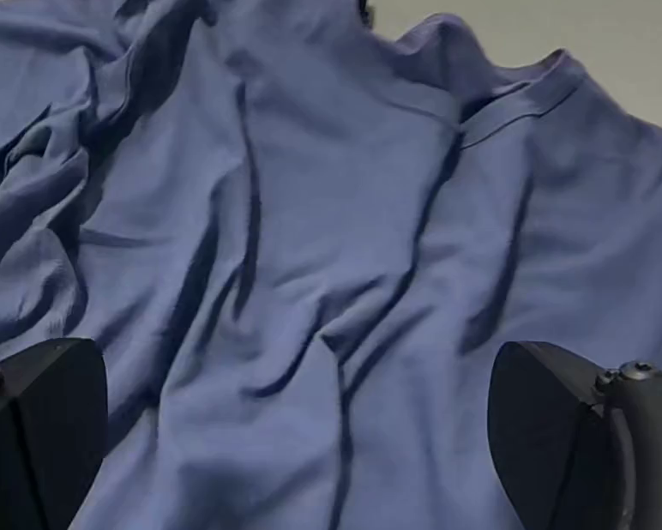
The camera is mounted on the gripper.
Input: Check whether the spot near x=278, y=249 lies at a greater depth than the spot at pixel x=357, y=9. Answer in JSON.
Output: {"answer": false}
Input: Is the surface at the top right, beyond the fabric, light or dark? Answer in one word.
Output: Light
Input: Guess how far the spot at pixel x=388, y=514 is from the lens. (Unit: inches) Answer in JSON.
Output: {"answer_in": 6.9}
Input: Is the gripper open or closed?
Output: It is open.
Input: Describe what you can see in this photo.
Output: A wrinkled blue garment with a collar band is spread out and fills most of the view, with heavier bunching on the left. Two black gripper fingers show at the lower left and lower right. A plain, pale surface is visible at the top right.
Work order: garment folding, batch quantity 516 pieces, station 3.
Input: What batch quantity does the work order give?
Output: 516 pieces
